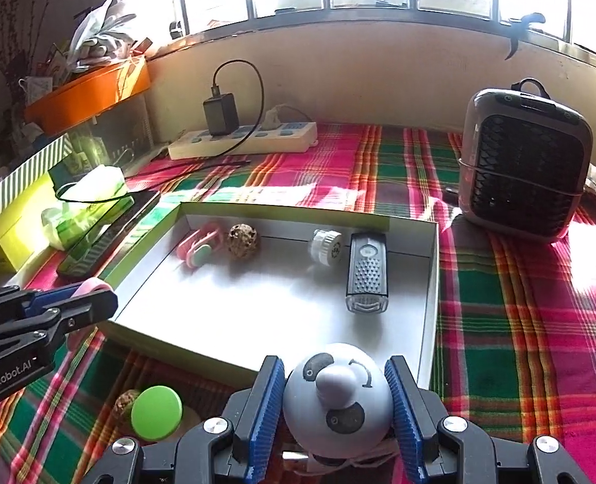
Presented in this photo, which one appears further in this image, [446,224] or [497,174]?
[446,224]

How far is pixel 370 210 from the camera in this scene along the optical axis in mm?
307

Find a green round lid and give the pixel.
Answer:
(157, 412)

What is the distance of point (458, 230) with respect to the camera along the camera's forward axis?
0.265 metres

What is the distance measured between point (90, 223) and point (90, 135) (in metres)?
0.224

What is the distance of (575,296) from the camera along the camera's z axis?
18.4cm

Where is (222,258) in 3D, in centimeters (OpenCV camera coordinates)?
(-6.6, 1.4, 27.3)

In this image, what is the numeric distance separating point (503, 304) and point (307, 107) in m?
0.466

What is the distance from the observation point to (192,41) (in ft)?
1.667

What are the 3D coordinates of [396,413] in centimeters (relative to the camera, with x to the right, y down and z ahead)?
(3.1, 5.4, 8.7)

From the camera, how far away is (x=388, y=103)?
49.0cm

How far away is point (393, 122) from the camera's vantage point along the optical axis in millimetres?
508

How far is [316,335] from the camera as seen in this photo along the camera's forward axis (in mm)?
197

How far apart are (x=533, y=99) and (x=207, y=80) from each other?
21.39 inches

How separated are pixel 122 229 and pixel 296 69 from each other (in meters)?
0.384

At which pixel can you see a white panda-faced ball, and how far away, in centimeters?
(339, 405), 9.1 centimeters

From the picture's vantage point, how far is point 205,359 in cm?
15.6

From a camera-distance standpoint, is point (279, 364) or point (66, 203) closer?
point (279, 364)

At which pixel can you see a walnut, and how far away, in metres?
(126, 401), 0.150 metres
